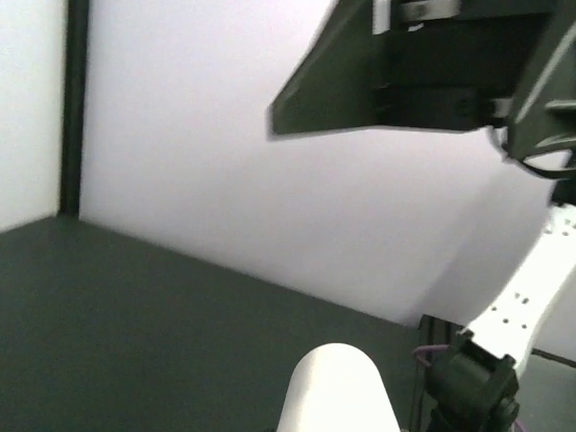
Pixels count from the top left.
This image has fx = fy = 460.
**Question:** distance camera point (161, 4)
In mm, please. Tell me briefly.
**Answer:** The camera sees point (161, 4) at a depth of 775 mm.

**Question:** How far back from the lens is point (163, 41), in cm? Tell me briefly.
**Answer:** Point (163, 41) has a depth from the camera of 79 cm.

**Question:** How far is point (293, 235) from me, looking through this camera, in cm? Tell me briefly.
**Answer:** The camera sees point (293, 235) at a depth of 81 cm.

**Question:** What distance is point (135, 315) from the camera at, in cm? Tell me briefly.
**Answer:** The camera sees point (135, 315) at a depth of 66 cm.

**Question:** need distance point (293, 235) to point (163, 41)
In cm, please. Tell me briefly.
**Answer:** A string stretched from point (293, 235) to point (163, 41) would measure 40 cm.

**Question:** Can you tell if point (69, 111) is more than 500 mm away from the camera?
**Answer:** Yes

